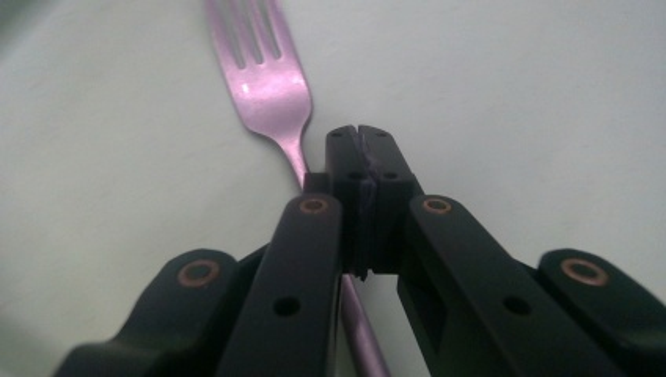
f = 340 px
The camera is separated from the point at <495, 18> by 123mm.
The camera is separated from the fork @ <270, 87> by 109mm.
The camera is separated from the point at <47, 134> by 100mm.
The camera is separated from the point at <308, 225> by 73mm.
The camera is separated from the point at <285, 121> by 109mm.
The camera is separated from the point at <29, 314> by 96mm.
